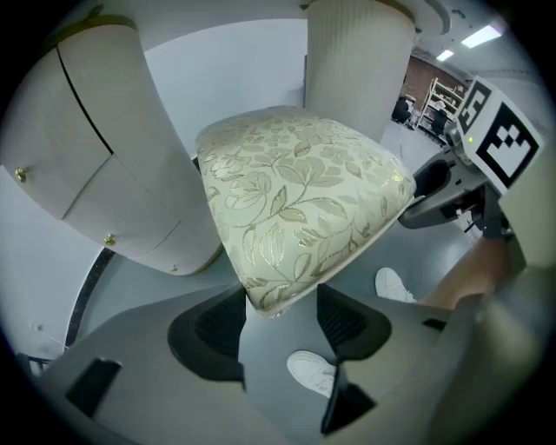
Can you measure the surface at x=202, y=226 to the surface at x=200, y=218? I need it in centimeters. Straight line: 3.1 centimeters.
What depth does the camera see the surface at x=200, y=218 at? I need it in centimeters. I'd say 40.8 centimeters.
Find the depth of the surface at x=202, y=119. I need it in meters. The camera is 0.686 meters from the surface at x=202, y=119.
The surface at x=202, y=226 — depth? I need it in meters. Depth: 0.423 meters.
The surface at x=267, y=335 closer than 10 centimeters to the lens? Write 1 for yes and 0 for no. 0
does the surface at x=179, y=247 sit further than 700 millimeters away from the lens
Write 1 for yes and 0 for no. 0
